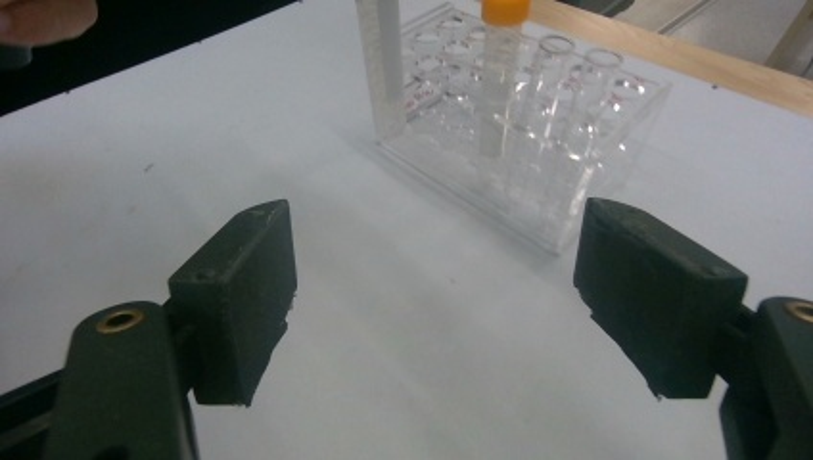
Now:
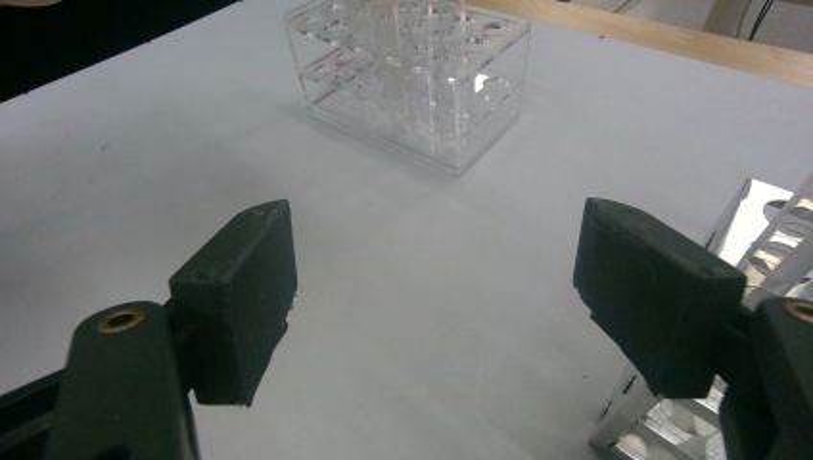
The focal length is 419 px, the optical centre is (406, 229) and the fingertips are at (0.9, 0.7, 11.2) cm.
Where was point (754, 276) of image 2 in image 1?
out of view
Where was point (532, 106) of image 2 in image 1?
[642, 171]
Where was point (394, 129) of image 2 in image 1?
[482, 187]
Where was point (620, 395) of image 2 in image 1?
out of view
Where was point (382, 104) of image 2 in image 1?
[472, 157]
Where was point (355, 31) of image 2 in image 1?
[453, 72]
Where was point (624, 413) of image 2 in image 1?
out of view
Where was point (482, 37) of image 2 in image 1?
[612, 100]
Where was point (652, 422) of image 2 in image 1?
out of view
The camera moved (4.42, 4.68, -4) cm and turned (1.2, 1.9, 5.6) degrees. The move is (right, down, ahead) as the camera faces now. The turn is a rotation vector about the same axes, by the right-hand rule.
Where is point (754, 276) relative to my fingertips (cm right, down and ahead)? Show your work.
Match in image 1: out of view, so can't triangulate
Depth ≈ 13.4 cm
Right of the camera ≈ 11.3 cm
Down from the camera ≈ 1.5 cm
Offset = (right, down, depth) − fingertips = (11.3, 1.5, 13.4) − (0.9, 0.7, 11.2) = (10.4, 0.8, 2.2) cm
Would closing now pinch that exact spot? no
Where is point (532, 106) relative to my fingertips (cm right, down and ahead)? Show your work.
Match in image 1: (642, 171)
Lens distortion: small
Without the rotation = (642, 171) rotated by (-1.2, -1.9, -5.6) degrees = (617, 159)
Parallax in x = 617 − 532 = 85 px
Pixels from centre = 617 − 406 = 211 px
Depth = (focal length × move right − pixels from centre × move ahead) / parallax = (419 × 4.42 − 211 × (-4)) / 85 = (1851.98 − (-844)) / 85 = 2695.98 / 85 = 31.7 cm
Right of the camera ≈ 9.6 cm
Down from the camera ≈ -9.4 cm
Offset = (right, down, depth) − fingertips = (9.6, -9.4, 31.7) − (0.9, 0.7, 11.2) = (8.7, -10.1, 20.5) cm
Would closing now pinch that exact spot? no
